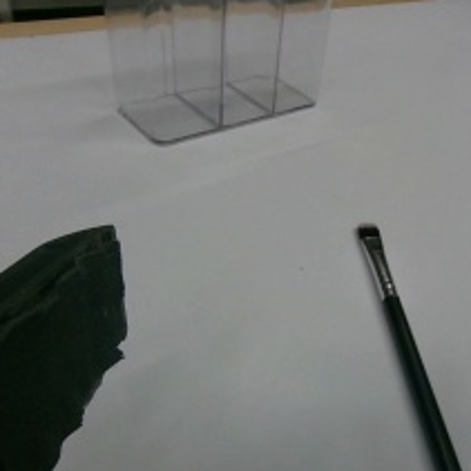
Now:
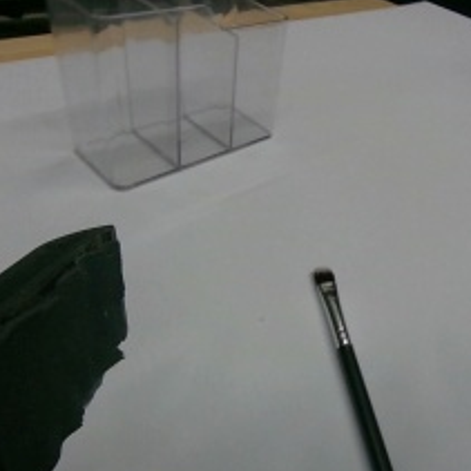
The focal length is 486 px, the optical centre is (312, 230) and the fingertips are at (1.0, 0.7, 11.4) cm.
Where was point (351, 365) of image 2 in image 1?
[399, 319]
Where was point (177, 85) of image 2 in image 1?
[222, 56]
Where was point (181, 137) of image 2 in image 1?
[224, 101]
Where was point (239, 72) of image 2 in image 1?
[284, 46]
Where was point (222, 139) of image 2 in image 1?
[264, 105]
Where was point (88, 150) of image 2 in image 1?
[130, 109]
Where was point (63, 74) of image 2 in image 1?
[111, 43]
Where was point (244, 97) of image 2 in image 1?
[288, 69]
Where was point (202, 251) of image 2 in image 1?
[240, 204]
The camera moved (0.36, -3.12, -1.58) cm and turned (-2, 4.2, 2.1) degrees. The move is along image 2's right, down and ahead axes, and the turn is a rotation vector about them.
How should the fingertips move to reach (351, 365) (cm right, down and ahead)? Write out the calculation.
Same point in image 1: (399, 319)
Lens distortion: small
Without the rotation = (399, 319) rotated by (2, -4.2, -2.1) degrees = (365, 298)
Disparity in y = 298 - 365 = -67 px
Pixels from centre = 298 - 230 = 68 px
Depth = (focal length × move down - pixels from centre × move ahead) / disparity = (486 × (-3.12) - 68 × (-1.58)) / (-67) = (-1516.32 - (-107.44)) / (-67) = -1408.88 / (-67) = 21.0 cm
Right of the camera = (x - centre x) × depth / focal length = (351 - 312) × 21.0 / 486 = 1.7 cm
Down from the camera = (y - centre y) × depth / focal length = (365 - 230) × 21.0 / 486 = 5.8 cm
Offset = (right, down, depth) - fingertips = (1.7, 5.8, 21.0) - (1.0, 0.7, 11.4) = (0.7, 5.1, 9.6) cm
Would the fingertips close on that exact spot? no
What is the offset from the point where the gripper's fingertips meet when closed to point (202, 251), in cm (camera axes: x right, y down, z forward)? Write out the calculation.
Same point in image 1: (240, 204)
Lens distortion: small
Without the rotation = (240, 204) rotated by (2, -4.2, -2.1) degrees = (202, 190)
Disparity in y = 190 - 251 = -61 px
Pixels from centre = 190 - 230 = -40 px
Depth = (focal length × move down - pixels from centre × move ahead) / disparity = (486 × (-3.12) - (-40) × (-1.58)) / (-61) = (-1516.32 - 63.2) / (-61) = -1579.52 / (-61) = 25.9 cm
Right of the camera = (x - centre x) × depth / focal length = (202 - 312) × 25.9 / 486 = -5.9 cm
Down from the camera = (y - centre y) × depth / focal length = (251 - 230) × 25.9 / 486 = 1.1 cm
Offset = (right, down, depth) - fingertips = (-5.9, 1.1, 25.9) - (1.0, 0.7, 11.4) = (-6.9, 0.4, 14.5) cm
Would the fingertips close on that exact spot? no
